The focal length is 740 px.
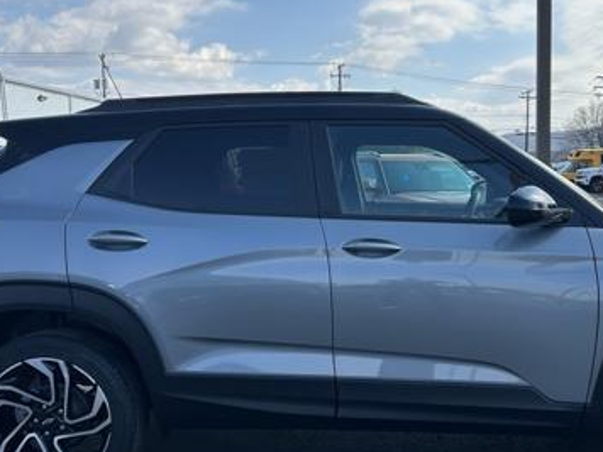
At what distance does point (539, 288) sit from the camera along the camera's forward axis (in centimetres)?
307

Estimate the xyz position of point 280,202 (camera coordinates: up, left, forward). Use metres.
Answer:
(0.11, 0.09, 3.40)

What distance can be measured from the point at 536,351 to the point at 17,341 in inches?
93.1

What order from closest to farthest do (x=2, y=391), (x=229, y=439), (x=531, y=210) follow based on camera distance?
(x=531, y=210)
(x=2, y=391)
(x=229, y=439)

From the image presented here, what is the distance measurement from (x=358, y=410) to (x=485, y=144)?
1336mm

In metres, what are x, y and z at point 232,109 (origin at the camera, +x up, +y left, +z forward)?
(0.55, 0.32, 3.59)

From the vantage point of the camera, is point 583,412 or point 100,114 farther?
point 100,114

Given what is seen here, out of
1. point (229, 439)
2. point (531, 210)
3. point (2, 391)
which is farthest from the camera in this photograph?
point (229, 439)

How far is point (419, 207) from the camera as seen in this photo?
331 centimetres

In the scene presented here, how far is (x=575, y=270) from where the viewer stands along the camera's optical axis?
306 cm

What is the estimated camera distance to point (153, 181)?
3.54 meters

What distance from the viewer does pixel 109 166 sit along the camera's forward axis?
3589 mm

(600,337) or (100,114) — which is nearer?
(600,337)

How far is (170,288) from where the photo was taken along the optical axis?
3353mm

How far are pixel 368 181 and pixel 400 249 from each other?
413 mm

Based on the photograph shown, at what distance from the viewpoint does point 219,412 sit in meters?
3.41

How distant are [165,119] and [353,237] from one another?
1.09m

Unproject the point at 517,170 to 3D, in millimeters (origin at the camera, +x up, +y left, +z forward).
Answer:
(254, -975, 3275)

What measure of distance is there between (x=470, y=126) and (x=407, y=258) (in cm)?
71

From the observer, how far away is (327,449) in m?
4.08

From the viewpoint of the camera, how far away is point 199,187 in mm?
3501

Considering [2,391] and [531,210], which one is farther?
[2,391]

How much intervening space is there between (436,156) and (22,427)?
7.53ft
